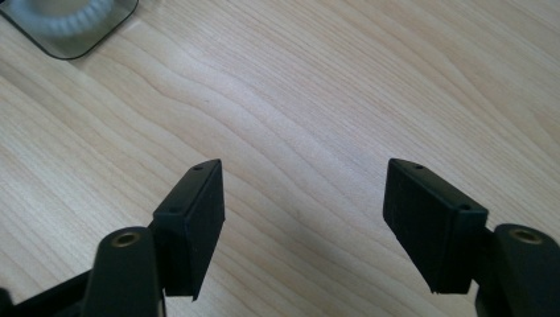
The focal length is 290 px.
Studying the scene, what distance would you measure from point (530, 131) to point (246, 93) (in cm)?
16.9

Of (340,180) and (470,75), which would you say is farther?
(470,75)

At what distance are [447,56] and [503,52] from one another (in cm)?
4.0

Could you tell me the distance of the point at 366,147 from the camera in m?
0.157

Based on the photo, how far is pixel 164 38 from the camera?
0.163m

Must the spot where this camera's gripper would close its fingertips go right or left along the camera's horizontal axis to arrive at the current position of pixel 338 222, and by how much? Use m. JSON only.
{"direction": "right", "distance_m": 0.021}

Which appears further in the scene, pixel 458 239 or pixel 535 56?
pixel 535 56

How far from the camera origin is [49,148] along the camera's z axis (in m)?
0.140

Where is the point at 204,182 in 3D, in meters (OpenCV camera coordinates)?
(-0.021, 0.007, 0.081)

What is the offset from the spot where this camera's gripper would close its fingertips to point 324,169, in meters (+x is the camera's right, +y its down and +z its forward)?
(0.015, -0.001, 0.039)

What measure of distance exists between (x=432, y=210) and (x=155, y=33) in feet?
0.543

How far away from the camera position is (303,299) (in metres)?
0.133

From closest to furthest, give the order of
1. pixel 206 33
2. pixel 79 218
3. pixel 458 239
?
pixel 458 239 < pixel 79 218 < pixel 206 33

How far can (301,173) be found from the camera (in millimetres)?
149

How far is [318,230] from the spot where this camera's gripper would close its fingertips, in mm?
43

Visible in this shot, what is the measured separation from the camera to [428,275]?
7.5 centimetres

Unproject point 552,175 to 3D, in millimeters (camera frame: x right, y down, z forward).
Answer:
(157, 10, 164)

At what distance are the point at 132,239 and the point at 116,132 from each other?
10.0 centimetres

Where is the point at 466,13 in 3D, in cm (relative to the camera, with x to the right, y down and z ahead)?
(12.5, -9.6, 19.0)

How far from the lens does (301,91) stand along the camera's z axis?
0.162 m

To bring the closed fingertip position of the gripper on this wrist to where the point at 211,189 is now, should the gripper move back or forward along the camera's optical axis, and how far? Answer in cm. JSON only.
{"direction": "back", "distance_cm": 2.7}

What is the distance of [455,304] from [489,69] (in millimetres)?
142

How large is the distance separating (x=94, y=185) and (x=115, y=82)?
0.183ft

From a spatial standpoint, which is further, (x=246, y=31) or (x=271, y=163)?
(x=246, y=31)

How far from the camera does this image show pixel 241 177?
14.5 cm

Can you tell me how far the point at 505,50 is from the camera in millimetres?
184

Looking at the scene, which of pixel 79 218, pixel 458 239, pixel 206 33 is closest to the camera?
pixel 458 239
